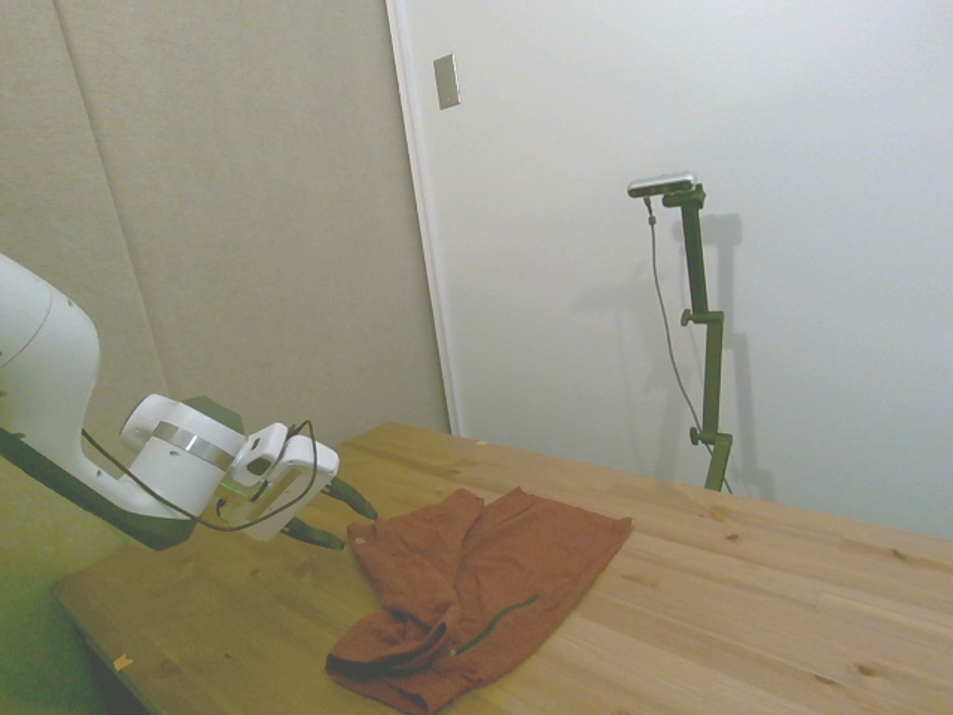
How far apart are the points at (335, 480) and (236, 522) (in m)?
0.16
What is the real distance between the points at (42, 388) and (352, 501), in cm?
43.4
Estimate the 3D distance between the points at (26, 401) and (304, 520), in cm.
45.7
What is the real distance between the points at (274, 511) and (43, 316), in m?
0.44
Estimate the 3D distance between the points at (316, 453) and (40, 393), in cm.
34.7
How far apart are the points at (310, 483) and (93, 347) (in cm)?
35.2
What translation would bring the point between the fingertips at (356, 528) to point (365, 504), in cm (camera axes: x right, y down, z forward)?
1.8, -4.3, -2.5
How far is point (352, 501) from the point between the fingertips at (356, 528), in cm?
6.9
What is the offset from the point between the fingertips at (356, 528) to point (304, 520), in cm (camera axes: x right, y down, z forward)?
-7.8, -1.3, -0.5
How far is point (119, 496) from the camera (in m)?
0.60
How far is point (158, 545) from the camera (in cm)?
64.9
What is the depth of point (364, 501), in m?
0.86
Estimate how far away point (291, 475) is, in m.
0.80
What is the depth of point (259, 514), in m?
0.84
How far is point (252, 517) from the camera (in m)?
0.85
